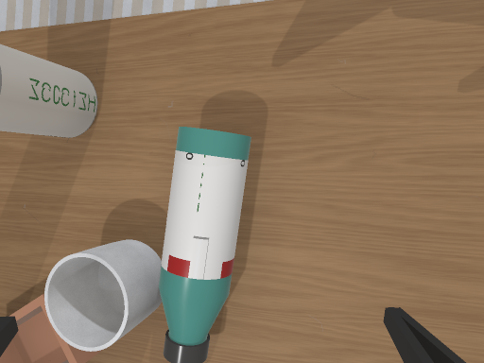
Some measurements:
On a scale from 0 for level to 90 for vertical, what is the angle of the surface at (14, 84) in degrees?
90 degrees.
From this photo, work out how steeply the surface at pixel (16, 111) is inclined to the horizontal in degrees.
90 degrees.
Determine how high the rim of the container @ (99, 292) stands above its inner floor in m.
0.051 m.
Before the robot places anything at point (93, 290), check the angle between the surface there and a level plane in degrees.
87 degrees.
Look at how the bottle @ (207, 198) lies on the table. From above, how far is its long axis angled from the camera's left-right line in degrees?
82 degrees.
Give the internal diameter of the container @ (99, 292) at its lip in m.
0.058 m.
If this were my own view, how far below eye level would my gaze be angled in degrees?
74 degrees.
